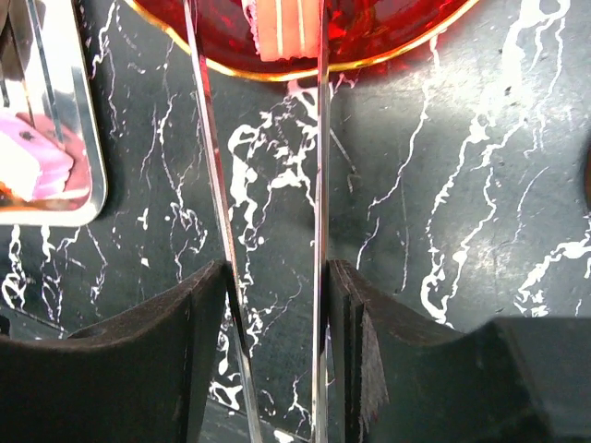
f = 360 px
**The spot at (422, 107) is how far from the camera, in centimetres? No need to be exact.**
Roughly 19 centimetres.

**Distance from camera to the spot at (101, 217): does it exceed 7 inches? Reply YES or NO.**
YES

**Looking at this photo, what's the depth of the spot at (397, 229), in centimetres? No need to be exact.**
It's 22 centimetres away.

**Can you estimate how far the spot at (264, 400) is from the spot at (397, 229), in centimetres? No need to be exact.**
Looks like 17 centimetres.

